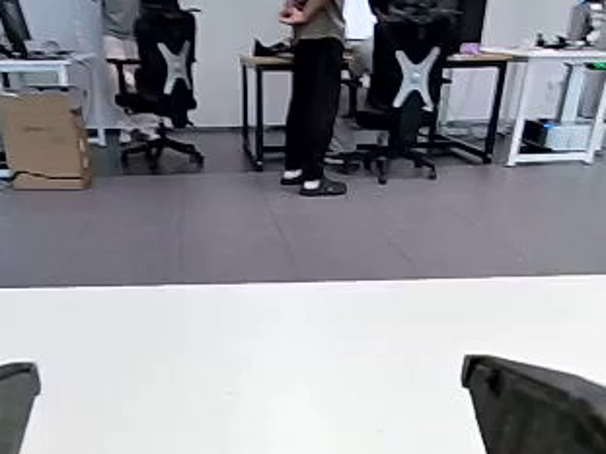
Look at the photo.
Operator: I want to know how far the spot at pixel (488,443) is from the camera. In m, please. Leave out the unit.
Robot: 0.089
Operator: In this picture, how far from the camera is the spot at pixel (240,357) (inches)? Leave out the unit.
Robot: 12.5
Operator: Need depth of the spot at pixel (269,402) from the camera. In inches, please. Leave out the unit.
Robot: 11.0
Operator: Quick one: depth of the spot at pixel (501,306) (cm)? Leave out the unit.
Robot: 38.6
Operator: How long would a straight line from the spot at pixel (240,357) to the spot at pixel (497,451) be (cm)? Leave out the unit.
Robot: 24.4
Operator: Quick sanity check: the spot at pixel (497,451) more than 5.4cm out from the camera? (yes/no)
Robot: Yes.
